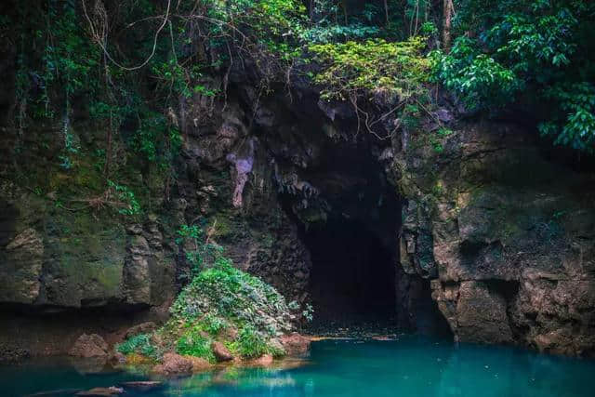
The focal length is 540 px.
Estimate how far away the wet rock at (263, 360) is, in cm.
884.4
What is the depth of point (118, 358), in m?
8.555
